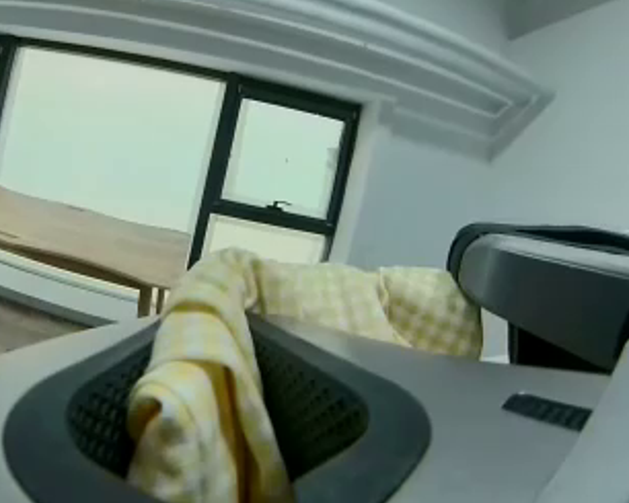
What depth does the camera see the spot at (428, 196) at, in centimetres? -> I'd estimate 235.2 cm.
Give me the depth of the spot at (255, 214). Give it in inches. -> 87.6 in.
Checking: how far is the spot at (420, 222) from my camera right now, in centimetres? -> The spot at (420, 222) sits about 238.8 cm away.
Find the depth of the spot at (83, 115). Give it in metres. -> About 1.609 m.
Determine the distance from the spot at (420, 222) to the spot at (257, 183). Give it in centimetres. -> It's about 122.7 cm.
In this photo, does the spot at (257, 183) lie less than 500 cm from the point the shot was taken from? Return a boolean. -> True
